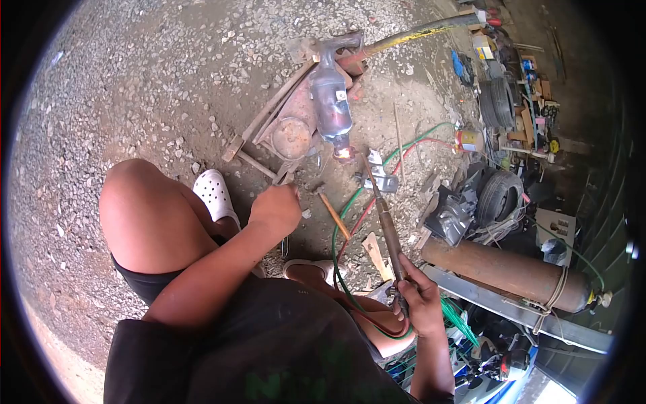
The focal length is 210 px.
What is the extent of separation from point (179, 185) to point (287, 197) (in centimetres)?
19.2

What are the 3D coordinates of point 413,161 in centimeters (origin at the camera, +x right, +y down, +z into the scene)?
(51.5, -25.3, 111.2)

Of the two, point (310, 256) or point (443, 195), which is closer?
point (310, 256)

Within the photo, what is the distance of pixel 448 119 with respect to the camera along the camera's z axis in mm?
1292

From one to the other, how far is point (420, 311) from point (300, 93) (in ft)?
2.035

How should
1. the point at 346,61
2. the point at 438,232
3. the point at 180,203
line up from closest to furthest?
1. the point at 180,203
2. the point at 346,61
3. the point at 438,232

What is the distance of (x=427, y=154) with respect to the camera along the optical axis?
1.181 metres

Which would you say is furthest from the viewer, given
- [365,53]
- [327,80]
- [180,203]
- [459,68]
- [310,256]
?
[459,68]

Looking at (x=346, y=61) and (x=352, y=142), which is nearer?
(x=346, y=61)

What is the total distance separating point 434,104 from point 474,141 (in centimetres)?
43.7

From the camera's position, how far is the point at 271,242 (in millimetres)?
320

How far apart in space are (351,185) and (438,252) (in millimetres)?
791

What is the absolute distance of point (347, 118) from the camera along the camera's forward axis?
1.755 feet

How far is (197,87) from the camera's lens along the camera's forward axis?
51.2 centimetres

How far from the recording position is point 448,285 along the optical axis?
113.4cm

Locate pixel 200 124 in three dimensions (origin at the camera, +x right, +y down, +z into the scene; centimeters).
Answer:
(-40.7, -26.1, 55.0)

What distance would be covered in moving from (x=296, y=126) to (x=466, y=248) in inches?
44.08

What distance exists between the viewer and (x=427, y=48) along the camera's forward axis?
43.76 inches

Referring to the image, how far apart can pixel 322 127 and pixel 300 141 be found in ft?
0.244

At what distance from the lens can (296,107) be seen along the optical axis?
548mm

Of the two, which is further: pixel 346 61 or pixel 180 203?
pixel 346 61

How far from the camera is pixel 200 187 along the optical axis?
55.8 centimetres

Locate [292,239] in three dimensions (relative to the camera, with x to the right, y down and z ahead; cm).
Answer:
(-12.7, 13.7, 79.3)
